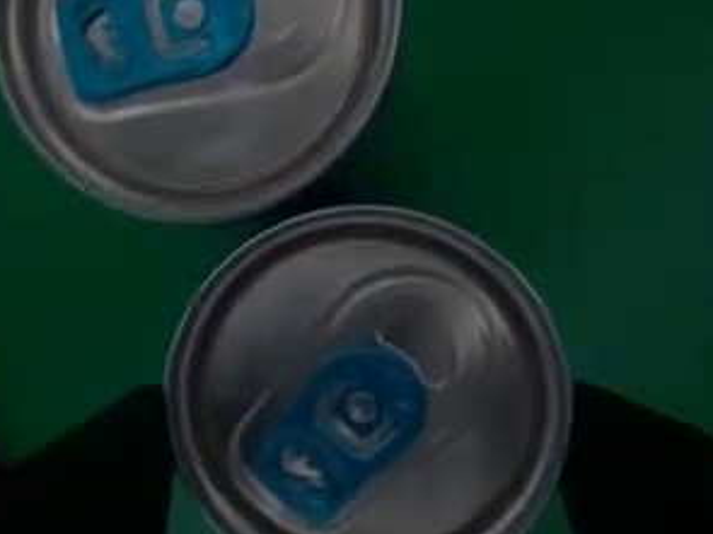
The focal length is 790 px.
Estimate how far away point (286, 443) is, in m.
0.100
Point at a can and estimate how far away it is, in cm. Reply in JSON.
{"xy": [371, 395], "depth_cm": 9.8}
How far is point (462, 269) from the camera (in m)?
0.098
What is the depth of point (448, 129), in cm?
22.5
